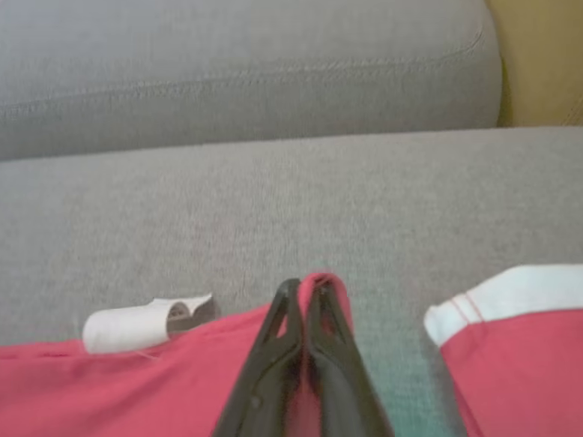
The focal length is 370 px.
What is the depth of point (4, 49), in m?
0.333
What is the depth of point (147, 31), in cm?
31.6
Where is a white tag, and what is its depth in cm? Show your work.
Position in the image: (134, 324)
Edge pixels: (82, 338), (194, 313)
Apparent size = sqrt((194 - 82)^2 + (338 - 313)^2) = 115 px
Physical size: about 4.5 cm
Distance = focal length * physical size / apparent size = 370 * 4.5 / 115 = 14.5 cm
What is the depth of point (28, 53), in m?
0.325
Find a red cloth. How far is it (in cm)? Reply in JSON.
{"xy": [6, 411], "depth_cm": 13.9}
